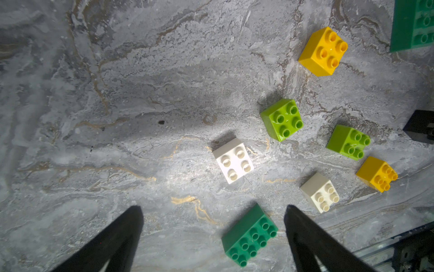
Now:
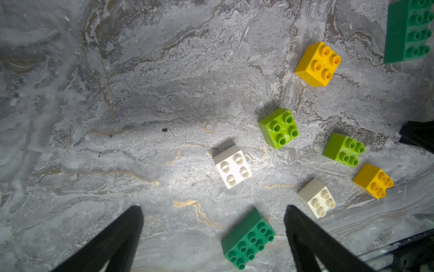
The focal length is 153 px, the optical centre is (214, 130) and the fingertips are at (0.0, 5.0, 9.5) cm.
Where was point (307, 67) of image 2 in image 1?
[312, 54]
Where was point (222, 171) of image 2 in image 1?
[222, 165]
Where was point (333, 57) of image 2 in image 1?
[340, 44]
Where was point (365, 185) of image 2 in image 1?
[369, 178]
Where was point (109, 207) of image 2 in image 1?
[104, 205]
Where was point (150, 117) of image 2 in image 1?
[145, 108]
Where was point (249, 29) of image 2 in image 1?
[251, 13]
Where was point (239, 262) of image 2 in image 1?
[240, 259]
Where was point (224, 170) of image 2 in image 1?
[225, 164]
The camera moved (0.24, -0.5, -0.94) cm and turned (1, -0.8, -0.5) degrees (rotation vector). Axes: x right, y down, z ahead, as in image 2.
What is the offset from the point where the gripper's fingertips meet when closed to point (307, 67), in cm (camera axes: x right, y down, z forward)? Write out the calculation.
Same point in image 1: (312, 54)
Lens distortion: small, but non-square pixels can throw off triangulation
Depth ≈ 16.1 cm
Right of the camera ≈ 9.8 cm
Down from the camera ≈ -6.2 cm
Offset = (right, down, depth) − fingertips = (9.8, -6.2, 16.1) − (0.0, 5.0, 9.5) = (9.8, -11.2, 6.6) cm
Between the fingers? no
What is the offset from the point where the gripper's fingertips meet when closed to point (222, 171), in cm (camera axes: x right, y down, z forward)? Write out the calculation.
Same point in image 1: (222, 165)
Lens distortion: small
Without the rotation = (222, 165) rotated by (-1, 0.8, 0.5) degrees = (224, 168)
Shift in y = 168 − 171 = -3 px, too small to triangulate
Depth ≈ 16.1 cm
Right of the camera ≈ 0.8 cm
Down from the camera ≈ 3.9 cm
Offset = (right, down, depth) − fingertips = (0.8, 3.9, 16.1) − (0.0, 5.0, 9.5) = (0.8, -1.1, 6.6) cm
Between the fingers? no
